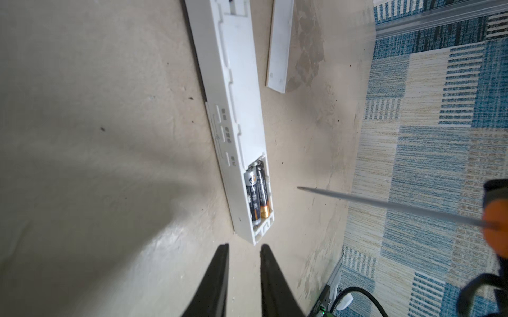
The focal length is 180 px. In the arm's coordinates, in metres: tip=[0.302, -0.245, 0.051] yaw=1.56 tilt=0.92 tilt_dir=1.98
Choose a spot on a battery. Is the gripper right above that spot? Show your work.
Battery: at (251, 177)
Spot straight below the gripper: (199, 230)
Error right in the image ≈ 0.024 m
Error up in the image ≈ 0.033 m
Image right, in the arm's axes = (cos(yaw), sin(yaw)) = (cos(1.56), sin(1.56)) = (0.011, 1.000)
Image up, in the arm's axes = (-sin(yaw), cos(yaw)) = (-1.000, 0.011)
Move = error right × image right + error up × image up = 0.024 × (0.011, 1.000) + 0.033 × (-1.000, 0.011) = (-0.033, 0.024) m
New position = tip + move = (0.302, -0.245) + (-0.033, 0.024) = (0.269, -0.221) m
Length of the move = √((-0.033)² + 0.024²) = 0.041 m
Lined up (within 0.02 m)? 0.041 ≥ 0.02, so no
